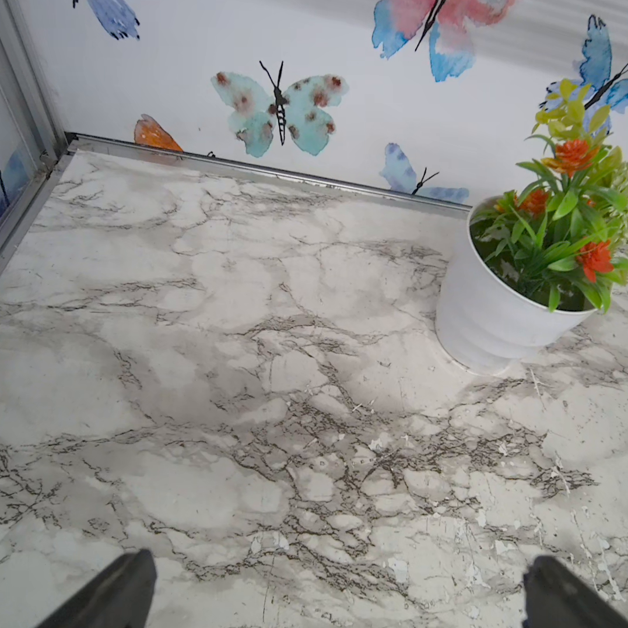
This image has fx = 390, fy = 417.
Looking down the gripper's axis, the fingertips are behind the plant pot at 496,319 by 22.9 cm.
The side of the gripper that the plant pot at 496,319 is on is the right.
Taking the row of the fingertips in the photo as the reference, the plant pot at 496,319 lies above it.
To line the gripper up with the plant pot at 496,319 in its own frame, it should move 13.2 cm right and 3.5 cm down.
